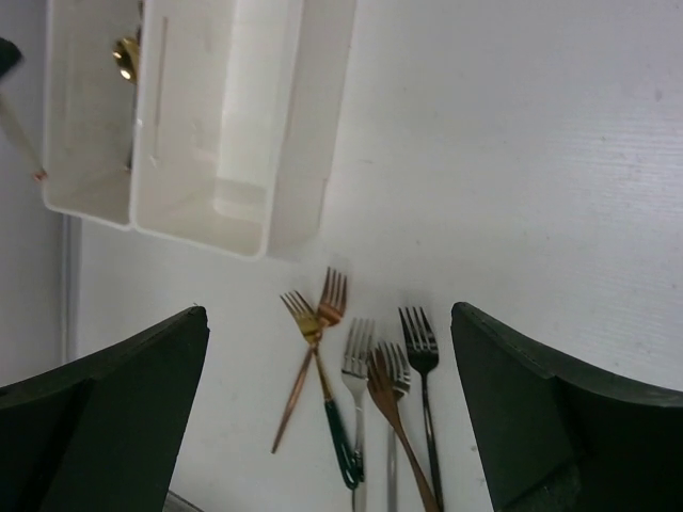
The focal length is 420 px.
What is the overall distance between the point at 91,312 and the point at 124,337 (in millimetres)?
70

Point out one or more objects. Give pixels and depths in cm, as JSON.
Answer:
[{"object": "forks", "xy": [358, 378], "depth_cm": 36.5}]

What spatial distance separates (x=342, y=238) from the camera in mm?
376

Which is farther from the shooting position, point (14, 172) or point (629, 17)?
point (14, 172)

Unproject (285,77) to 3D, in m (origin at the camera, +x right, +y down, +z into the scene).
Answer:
(-0.039, -0.123, 0.284)

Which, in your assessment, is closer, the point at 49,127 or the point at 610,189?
the point at 610,189

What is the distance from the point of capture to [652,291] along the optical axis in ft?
0.905

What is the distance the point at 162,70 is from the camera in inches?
13.71

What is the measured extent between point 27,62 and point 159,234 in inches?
18.09

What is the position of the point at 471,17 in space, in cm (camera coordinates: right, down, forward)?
(9.5, -18.0, 31.1)

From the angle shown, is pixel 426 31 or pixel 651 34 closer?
pixel 651 34

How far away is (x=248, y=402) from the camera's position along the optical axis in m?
0.444

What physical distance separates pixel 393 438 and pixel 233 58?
383 mm

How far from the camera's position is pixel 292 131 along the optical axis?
0.300 metres

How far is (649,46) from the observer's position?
0.870 ft

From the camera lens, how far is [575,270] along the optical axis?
0.969ft

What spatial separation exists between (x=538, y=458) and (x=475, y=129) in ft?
0.912

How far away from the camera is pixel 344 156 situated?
368 mm
